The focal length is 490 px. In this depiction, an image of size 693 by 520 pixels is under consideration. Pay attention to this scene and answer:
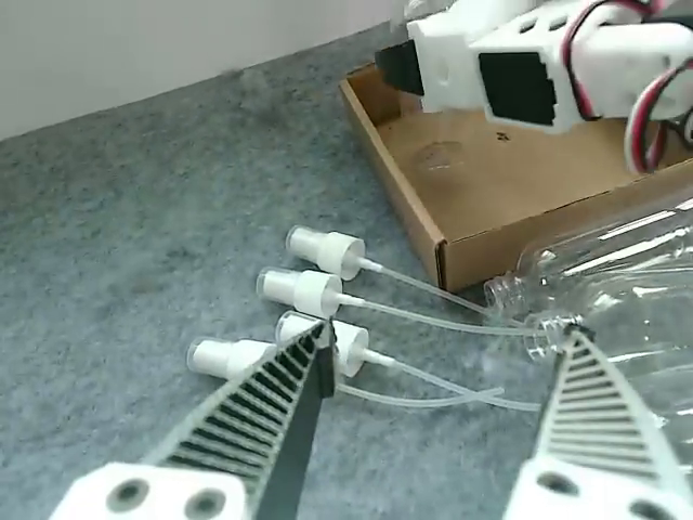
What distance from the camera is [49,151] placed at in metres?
0.40

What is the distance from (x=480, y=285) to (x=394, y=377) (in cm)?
6.4

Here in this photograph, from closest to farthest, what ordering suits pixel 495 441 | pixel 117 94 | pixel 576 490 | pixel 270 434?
pixel 576 490 < pixel 270 434 < pixel 495 441 < pixel 117 94

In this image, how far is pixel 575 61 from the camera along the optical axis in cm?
14.5

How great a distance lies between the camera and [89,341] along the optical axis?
272mm

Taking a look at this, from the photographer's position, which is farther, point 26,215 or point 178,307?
point 26,215

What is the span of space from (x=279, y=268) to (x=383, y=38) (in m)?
0.23

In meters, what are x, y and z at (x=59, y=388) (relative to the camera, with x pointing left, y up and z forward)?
(0.151, -0.067, 0.257)

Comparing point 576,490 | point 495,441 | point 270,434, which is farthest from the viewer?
point 495,441

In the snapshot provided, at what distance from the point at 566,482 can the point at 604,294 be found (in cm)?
17.8

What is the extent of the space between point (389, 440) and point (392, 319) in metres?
0.06

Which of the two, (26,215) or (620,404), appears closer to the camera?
(620,404)

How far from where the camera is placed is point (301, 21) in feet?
1.32

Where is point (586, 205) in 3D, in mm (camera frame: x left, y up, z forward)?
(-106, 24, 217)

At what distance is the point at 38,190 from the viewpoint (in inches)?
14.53

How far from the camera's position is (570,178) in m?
0.27

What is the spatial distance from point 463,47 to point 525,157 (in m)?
0.13

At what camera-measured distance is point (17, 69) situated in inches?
15.23

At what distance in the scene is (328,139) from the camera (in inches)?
13.35

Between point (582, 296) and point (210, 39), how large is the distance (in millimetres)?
340

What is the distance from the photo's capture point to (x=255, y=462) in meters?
0.09

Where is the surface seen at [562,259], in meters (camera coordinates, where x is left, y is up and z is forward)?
(-0.105, 0.001, 0.238)

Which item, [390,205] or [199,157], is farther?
[199,157]
